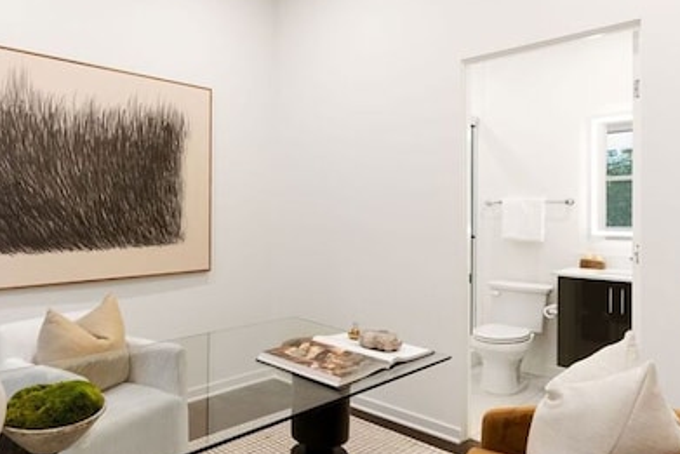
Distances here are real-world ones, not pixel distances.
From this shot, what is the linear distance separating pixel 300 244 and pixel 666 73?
2350 millimetres

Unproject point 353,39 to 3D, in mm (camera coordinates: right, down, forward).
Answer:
(74, -1245, 3584)

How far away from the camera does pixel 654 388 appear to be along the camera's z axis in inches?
56.2

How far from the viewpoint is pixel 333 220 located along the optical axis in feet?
12.3

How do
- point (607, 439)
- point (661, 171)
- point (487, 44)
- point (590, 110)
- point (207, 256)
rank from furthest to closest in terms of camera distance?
point (590, 110) > point (207, 256) > point (487, 44) > point (661, 171) > point (607, 439)

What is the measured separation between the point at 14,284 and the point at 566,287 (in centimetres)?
363

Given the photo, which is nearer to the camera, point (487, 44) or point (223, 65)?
point (487, 44)

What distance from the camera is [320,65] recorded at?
3.77 meters

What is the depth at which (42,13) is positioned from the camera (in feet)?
8.70

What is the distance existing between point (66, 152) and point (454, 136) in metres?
2.16

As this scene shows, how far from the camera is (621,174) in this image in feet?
14.1

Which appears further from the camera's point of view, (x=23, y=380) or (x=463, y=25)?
(x=463, y=25)

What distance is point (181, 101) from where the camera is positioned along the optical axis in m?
3.35

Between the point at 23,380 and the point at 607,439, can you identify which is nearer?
the point at 607,439

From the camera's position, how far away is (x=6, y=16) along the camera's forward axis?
251 centimetres

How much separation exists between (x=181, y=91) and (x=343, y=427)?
2.26 metres

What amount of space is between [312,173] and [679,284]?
7.17 ft

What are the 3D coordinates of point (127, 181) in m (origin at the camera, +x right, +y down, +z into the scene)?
(-1.27, -0.27, 3.06)

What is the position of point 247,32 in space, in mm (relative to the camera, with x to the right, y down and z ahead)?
(-683, -1423, 3831)

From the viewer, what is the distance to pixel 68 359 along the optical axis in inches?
85.4

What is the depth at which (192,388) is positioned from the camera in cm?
213

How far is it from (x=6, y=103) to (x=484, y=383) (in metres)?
3.59

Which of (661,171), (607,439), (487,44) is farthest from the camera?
(487,44)
